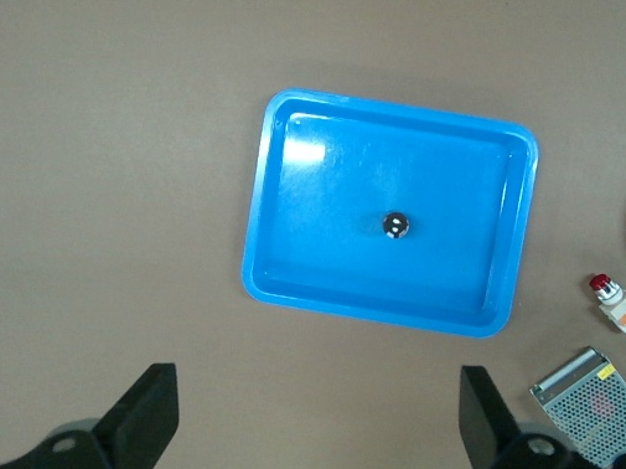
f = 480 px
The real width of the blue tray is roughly 34 centimeters.
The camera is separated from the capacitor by 56 centimeters.
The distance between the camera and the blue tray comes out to 59 centimeters.
